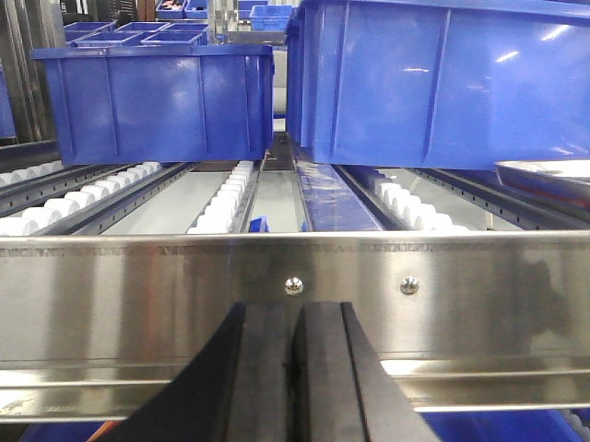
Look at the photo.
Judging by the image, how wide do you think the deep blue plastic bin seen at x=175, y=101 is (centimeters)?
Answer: 17 cm.
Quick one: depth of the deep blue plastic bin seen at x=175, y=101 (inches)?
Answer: 27 in.
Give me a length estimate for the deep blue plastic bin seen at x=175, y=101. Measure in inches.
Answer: 13 in.
